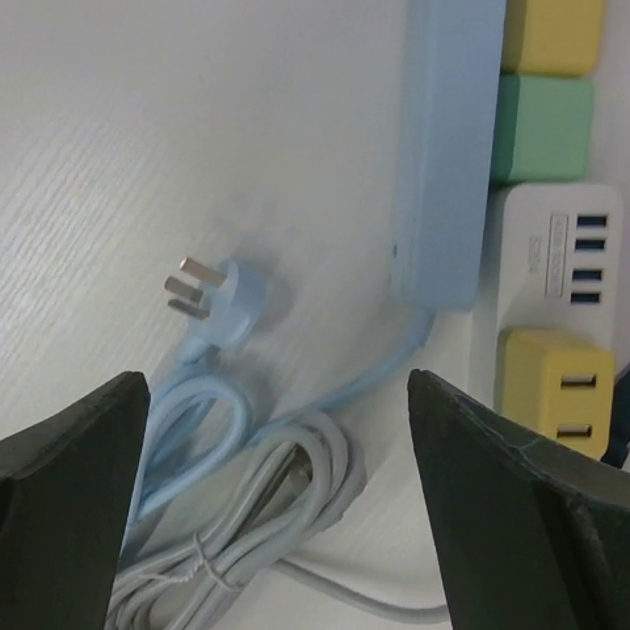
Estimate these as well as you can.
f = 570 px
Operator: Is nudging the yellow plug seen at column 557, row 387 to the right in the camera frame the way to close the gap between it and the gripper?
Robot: no
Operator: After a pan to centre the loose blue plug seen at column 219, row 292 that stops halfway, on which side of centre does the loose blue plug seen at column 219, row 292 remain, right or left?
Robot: left
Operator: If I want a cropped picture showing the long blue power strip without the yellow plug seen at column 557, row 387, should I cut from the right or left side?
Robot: right
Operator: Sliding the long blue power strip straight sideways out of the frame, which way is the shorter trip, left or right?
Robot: right
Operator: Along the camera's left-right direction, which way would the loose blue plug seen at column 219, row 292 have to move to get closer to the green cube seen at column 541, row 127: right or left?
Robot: right
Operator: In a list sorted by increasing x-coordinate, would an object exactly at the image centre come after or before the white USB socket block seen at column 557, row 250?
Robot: before
